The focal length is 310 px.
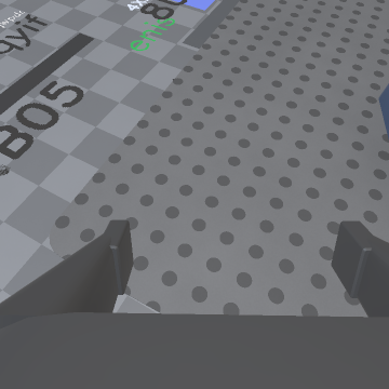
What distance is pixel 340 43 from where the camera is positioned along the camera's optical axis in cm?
24.9

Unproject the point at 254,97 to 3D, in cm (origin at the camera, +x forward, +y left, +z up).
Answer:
(21.2, -4.1, 6.6)

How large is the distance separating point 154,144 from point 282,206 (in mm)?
83

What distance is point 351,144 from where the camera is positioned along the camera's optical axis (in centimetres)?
19.3

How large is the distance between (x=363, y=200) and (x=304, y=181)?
3.3 cm

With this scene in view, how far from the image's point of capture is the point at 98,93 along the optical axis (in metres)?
0.209

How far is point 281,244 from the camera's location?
0.156m

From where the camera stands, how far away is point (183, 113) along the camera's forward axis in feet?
0.661

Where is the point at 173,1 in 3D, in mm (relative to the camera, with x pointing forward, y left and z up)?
(276, 19, 172)

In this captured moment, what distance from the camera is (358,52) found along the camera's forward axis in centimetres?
24.4

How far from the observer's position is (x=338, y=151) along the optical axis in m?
0.189

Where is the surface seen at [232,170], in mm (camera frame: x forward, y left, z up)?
(179, -22, 14)

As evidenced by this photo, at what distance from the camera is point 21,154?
18.0 cm

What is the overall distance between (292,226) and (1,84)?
8.31 inches

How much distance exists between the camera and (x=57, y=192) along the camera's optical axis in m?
0.167

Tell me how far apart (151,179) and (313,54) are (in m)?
0.166
